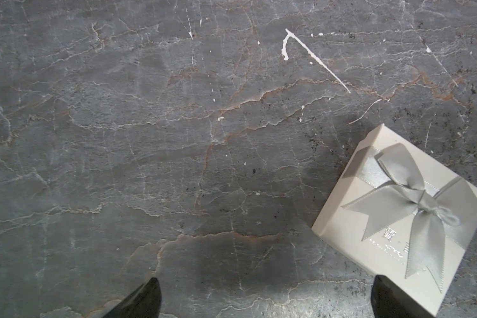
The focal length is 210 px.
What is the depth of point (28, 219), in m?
0.145
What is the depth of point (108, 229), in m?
0.146
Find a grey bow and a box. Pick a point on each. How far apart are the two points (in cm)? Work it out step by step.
Grey bow: at (450, 209), depth ≈ 11.9 cm
Box: at (380, 253), depth ≈ 11.9 cm
Difference across the image ≈ 4.5 cm
Depth difference = 11.9 − 11.9 = 0.0 cm
Total distance = √(difference across the image² + depth difference²) = √(4.5² + 0.0²) = 4.5 cm
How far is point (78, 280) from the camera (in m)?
0.141
